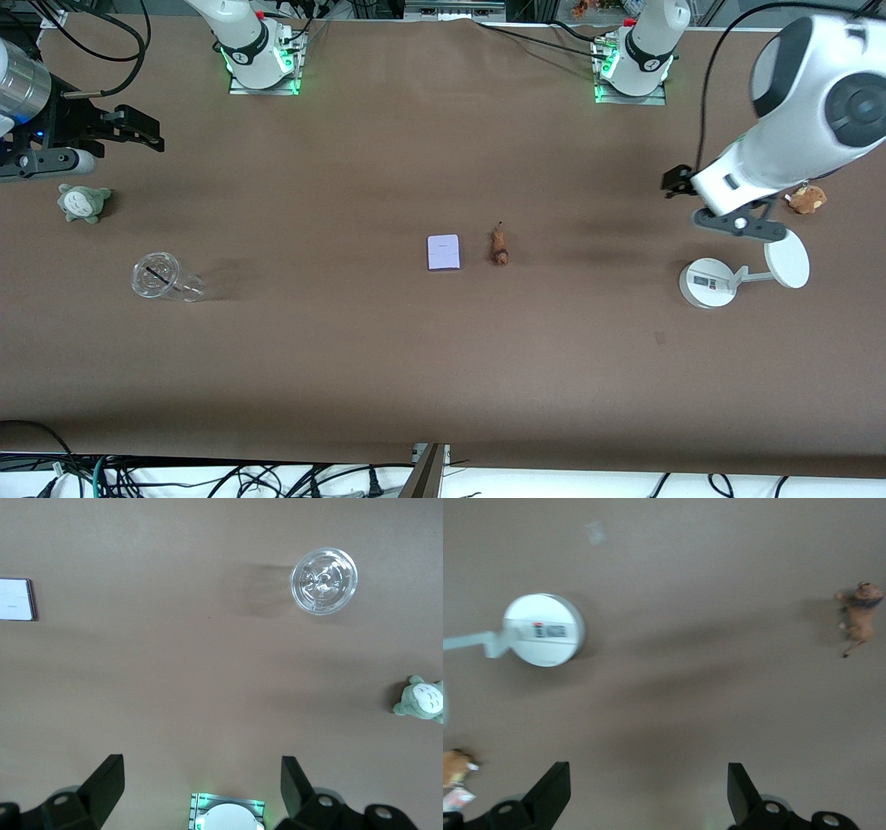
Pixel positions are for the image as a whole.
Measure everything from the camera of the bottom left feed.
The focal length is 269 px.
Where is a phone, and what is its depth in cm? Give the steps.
Pixel: (16, 599)
Edge pixels: (18, 578), (18, 620)
Span in pixels = 620 - 578 = 42 px
True span ~ 8.8 cm
Distance from the camera = focal length * true span / span in pixels = 269 * 8.8 / 42 = 56.4 cm
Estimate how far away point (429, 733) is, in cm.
62.3
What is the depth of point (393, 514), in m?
0.494
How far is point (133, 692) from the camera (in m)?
0.630
